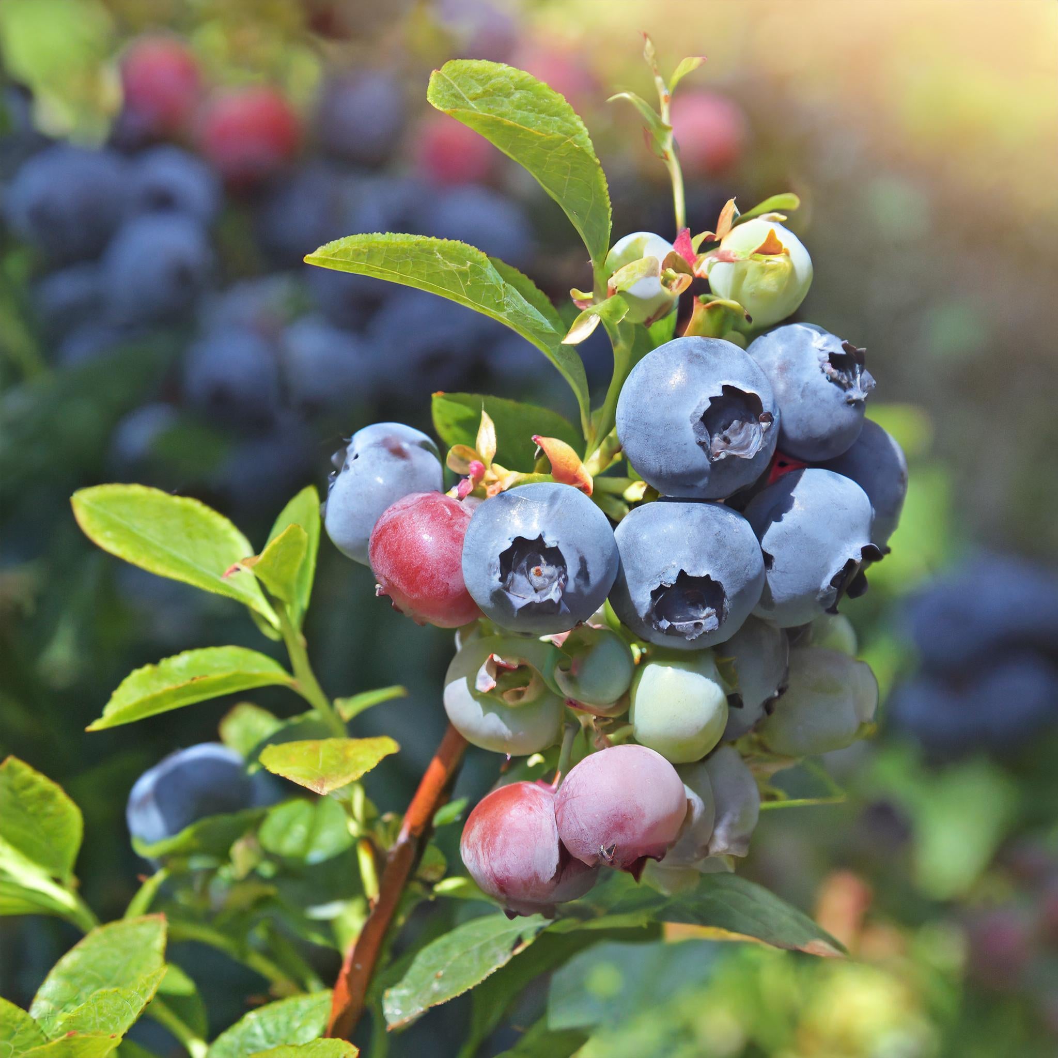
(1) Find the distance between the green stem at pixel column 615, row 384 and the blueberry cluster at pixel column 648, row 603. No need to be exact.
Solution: About 1 inch apart.
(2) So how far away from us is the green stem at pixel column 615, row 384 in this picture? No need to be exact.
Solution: The green stem at pixel column 615, row 384 sits about 7 inches away.
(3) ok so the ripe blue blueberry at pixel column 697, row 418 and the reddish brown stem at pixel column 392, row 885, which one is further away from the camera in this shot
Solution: The reddish brown stem is the farther one.
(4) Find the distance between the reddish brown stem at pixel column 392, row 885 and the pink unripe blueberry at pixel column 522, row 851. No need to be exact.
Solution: About 1 inch.
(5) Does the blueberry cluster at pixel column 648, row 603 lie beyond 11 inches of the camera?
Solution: no
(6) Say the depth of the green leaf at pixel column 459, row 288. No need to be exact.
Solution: Maybe 6 inches.
